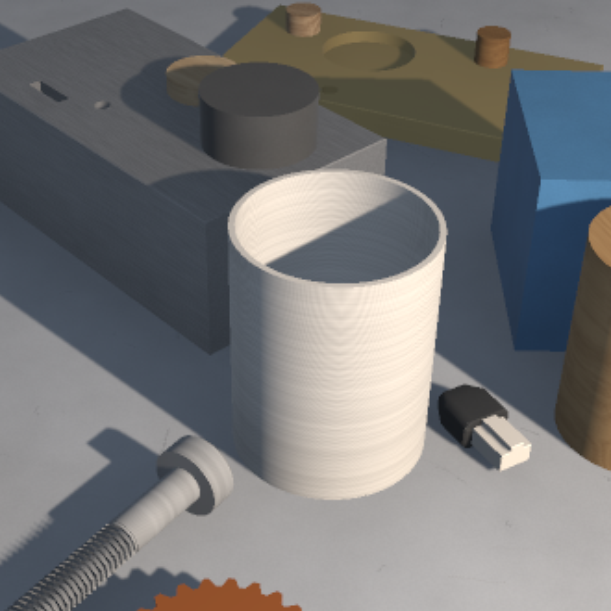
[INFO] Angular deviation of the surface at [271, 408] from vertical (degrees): 0
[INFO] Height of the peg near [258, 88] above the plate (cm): 2
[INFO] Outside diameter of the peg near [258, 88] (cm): 4
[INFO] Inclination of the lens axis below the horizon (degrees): 36
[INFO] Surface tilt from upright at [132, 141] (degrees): 90
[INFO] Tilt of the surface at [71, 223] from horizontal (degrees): 90
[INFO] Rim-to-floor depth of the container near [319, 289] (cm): 8
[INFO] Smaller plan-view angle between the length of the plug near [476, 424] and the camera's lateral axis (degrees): 60
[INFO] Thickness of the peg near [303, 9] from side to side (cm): 2
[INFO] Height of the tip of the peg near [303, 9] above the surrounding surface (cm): 1
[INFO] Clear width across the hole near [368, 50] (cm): 5
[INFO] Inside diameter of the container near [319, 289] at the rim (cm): 6
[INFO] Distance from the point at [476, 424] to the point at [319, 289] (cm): 9
